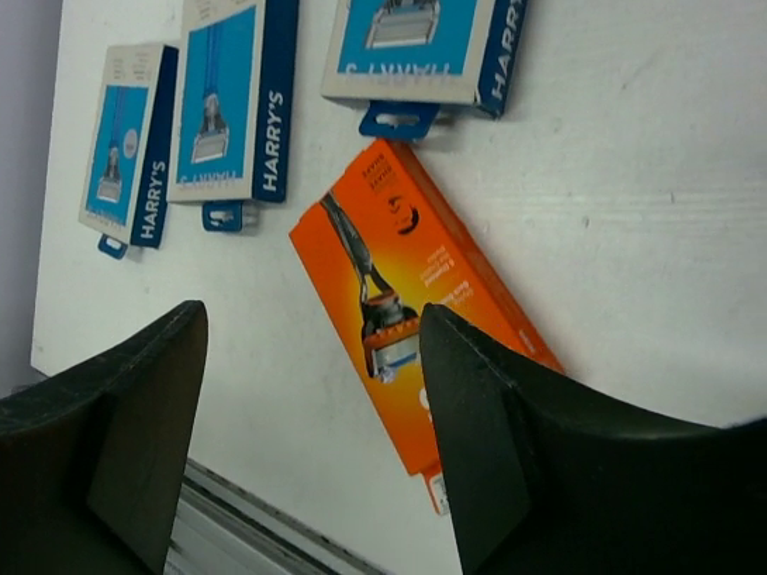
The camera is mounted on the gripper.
[request] From the tips of the fingers, how far is it to the orange pack at [383, 247]?
a: 49 millimetres
b: 189 millimetres
c: 121 millimetres
d: 77 millimetres
[reply] b: 189 millimetres
